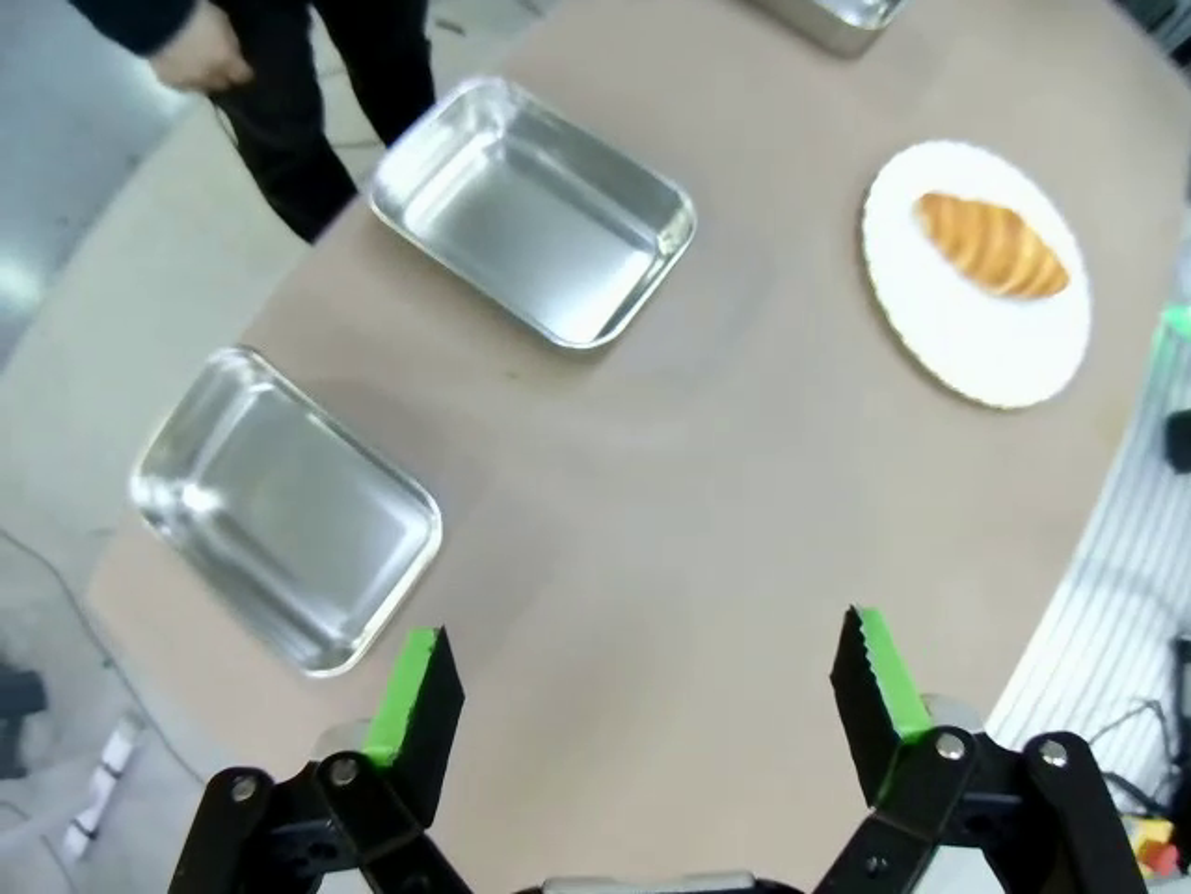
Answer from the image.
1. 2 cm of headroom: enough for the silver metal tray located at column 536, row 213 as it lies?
Nope
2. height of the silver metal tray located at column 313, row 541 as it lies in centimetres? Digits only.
4.4
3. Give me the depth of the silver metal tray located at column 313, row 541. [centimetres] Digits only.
40.4
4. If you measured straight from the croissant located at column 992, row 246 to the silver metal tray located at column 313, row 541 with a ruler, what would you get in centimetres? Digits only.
52.4
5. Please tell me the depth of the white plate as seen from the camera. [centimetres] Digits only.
44.7
